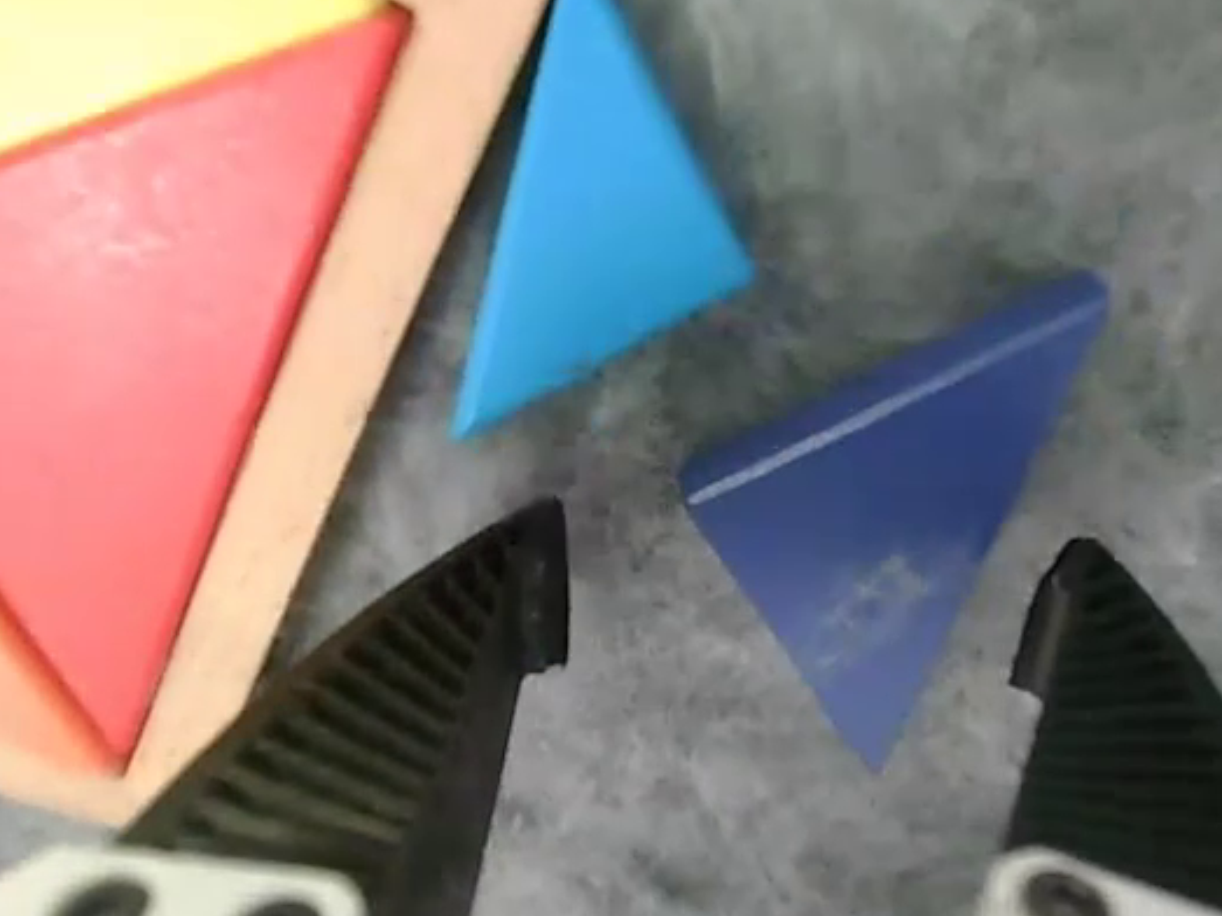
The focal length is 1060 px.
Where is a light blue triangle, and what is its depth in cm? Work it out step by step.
Location: (594, 211)
Edges: (508, 189), (742, 246)
Size in pixels = sqrt((742 - 508)^2 + (246 - 189)^2) = 241 px
Real size: about 2.3 cm
Distance from the camera = focal length * real size / size in pixels = 1060 * 2.3 / 241 = 10.1 cm
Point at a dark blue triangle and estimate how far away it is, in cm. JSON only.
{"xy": [900, 494], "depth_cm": 11.6}
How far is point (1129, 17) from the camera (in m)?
0.101
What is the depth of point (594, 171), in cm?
9.9
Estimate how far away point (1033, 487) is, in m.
0.123
